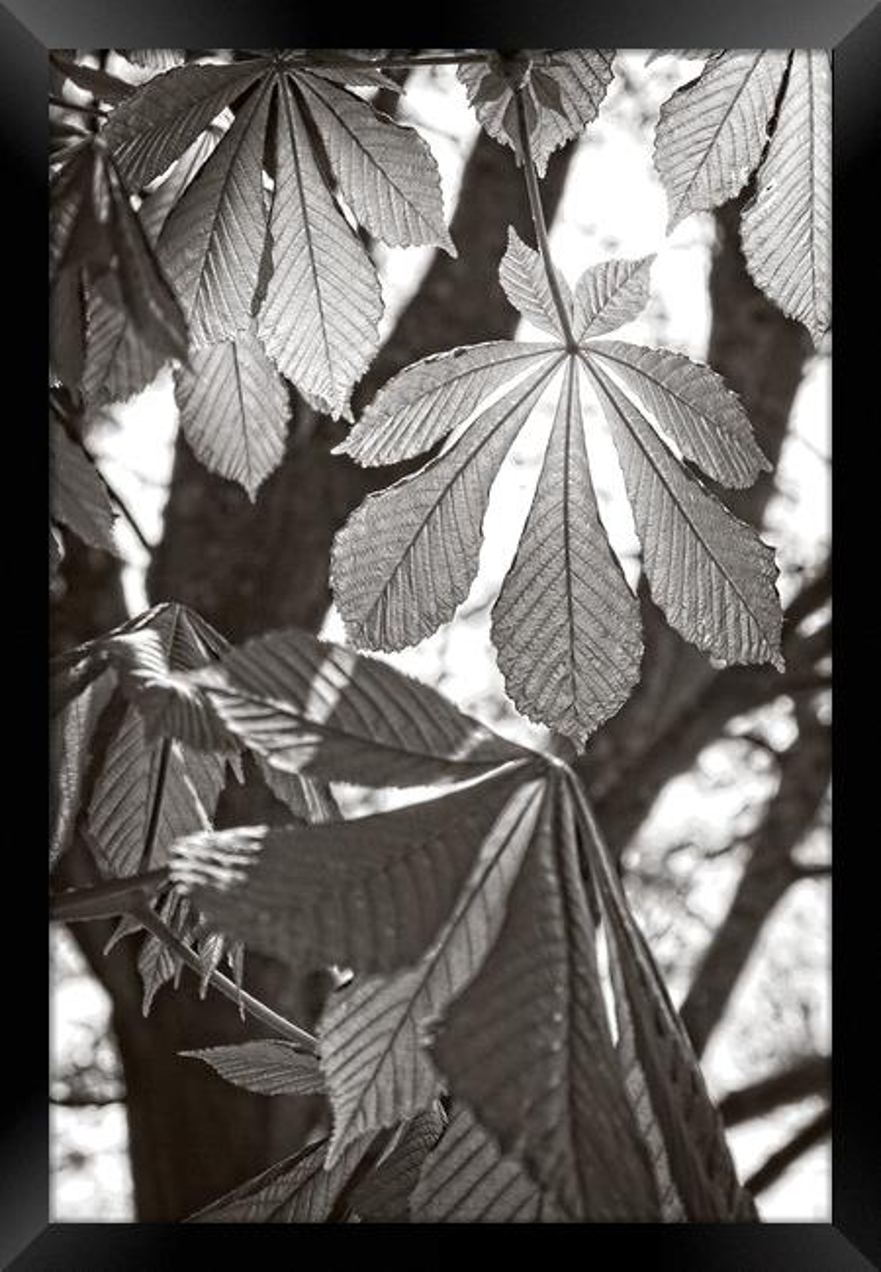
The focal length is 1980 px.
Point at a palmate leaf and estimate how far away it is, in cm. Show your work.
Location: (472, 1012)
Edges: (226, 660), (695, 1218)
Size in the image = √((695 − 226)² + (1218 − 660)²) = 729 px
True size ≈ 24.0 cm
Depth = focal length × true size / size in the image = 1980 × 24.0 / 729 = 65.2 cm
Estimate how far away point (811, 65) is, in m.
0.898
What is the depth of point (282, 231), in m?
0.865
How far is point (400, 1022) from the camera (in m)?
0.705
